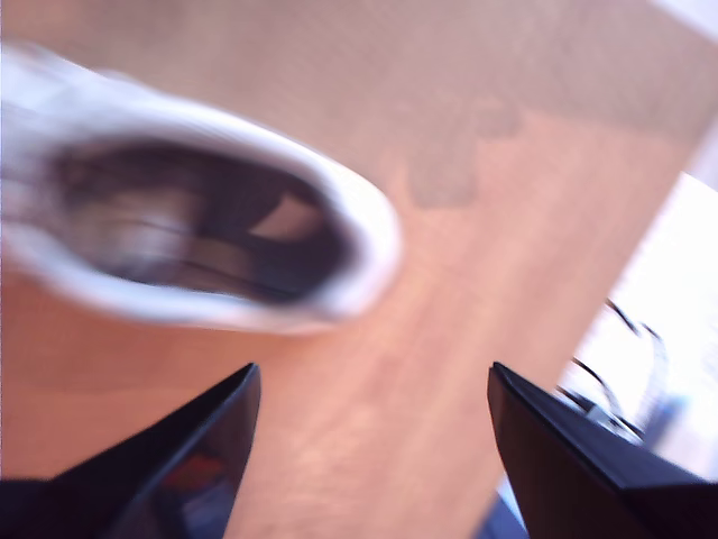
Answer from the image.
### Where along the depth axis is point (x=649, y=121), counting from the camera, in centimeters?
~27.9 cm

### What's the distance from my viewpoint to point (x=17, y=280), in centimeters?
~26.5 cm

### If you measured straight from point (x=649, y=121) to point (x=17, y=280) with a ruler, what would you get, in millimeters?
~345 mm

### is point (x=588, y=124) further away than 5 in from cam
yes

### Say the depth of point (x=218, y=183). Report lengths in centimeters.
~25.9 cm

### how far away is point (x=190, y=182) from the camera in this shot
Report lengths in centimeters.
~25.8 cm

